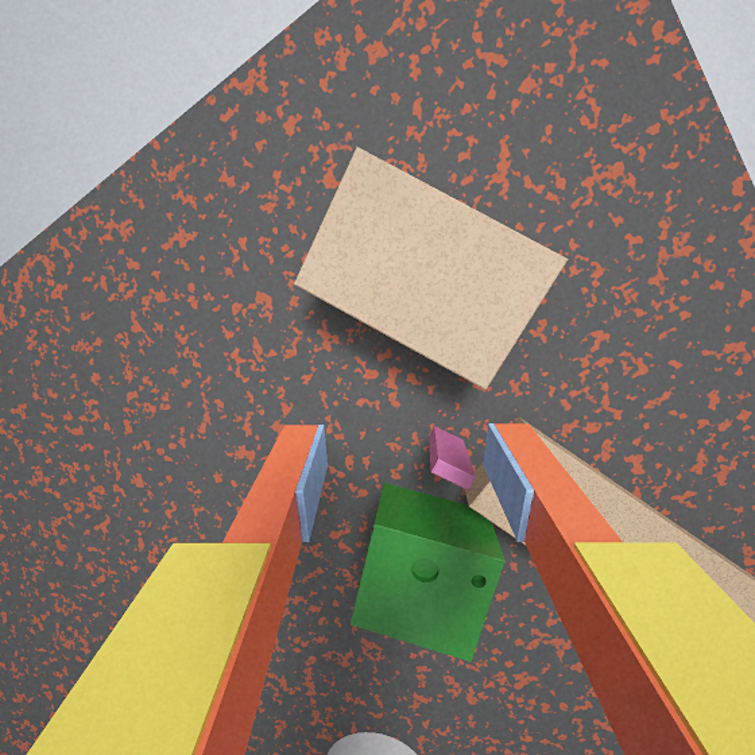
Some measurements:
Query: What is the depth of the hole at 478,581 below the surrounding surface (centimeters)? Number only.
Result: 0.6
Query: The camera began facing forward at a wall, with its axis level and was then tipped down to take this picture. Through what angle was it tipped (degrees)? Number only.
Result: 78
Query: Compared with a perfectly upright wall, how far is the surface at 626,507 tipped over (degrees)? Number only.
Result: 90
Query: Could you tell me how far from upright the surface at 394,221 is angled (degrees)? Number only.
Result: 90
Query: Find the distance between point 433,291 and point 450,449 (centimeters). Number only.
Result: 9.1
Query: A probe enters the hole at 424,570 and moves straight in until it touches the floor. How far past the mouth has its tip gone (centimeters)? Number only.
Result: 0.4
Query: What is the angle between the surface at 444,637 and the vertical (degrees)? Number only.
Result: 90
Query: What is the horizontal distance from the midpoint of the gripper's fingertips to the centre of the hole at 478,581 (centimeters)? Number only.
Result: 10.3
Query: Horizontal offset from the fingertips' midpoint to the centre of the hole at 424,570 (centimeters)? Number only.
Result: 9.1
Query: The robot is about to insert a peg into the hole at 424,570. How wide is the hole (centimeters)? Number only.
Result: 1.6
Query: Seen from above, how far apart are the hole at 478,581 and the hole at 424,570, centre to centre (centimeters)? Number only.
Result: 3.0
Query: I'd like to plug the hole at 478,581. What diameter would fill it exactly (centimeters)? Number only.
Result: 0.8
